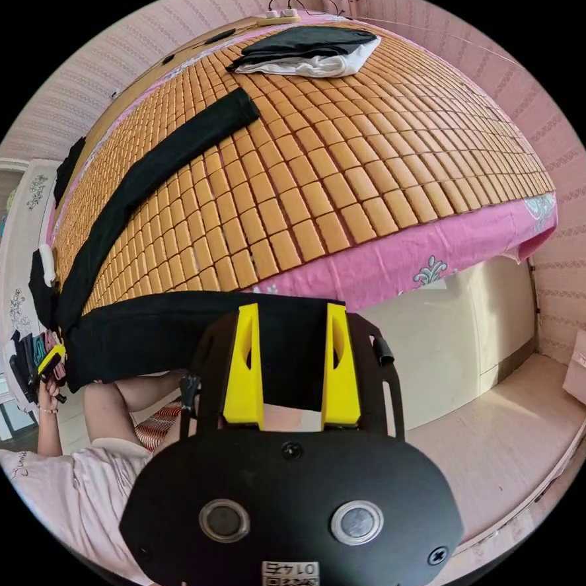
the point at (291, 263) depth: 0.170 m
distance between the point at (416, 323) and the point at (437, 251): 0.590 m
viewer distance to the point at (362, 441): 0.042 m
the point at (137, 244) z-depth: 0.223 m
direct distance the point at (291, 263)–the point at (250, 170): 0.121 m
